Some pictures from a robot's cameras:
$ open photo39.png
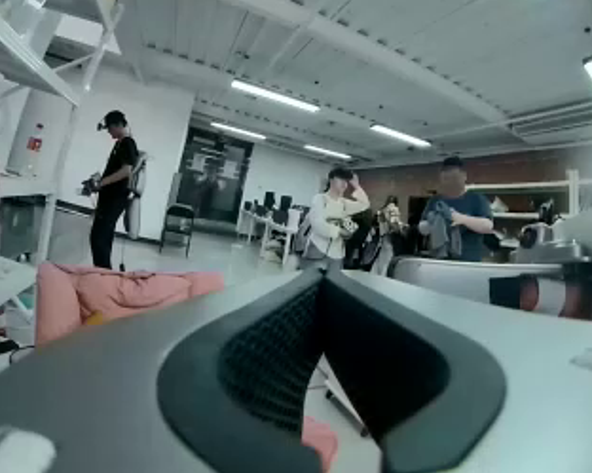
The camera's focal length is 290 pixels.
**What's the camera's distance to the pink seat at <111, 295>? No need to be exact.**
84 cm

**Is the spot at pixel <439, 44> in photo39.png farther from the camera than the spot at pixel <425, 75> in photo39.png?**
nope

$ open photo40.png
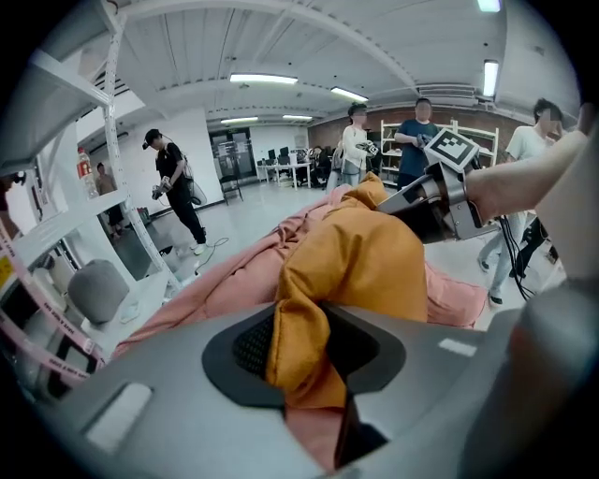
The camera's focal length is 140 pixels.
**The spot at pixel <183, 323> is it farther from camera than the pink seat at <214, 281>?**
nope

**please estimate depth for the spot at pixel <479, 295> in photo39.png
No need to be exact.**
15 cm

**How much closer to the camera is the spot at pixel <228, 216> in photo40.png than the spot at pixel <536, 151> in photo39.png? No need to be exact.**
69 cm

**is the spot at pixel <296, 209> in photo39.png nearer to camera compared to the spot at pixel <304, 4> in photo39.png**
nope

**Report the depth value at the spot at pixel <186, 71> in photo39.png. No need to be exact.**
349 cm

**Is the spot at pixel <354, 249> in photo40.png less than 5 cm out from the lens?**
nope

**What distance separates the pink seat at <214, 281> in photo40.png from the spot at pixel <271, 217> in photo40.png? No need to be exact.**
245 cm

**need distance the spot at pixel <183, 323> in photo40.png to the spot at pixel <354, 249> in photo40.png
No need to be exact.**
19 cm

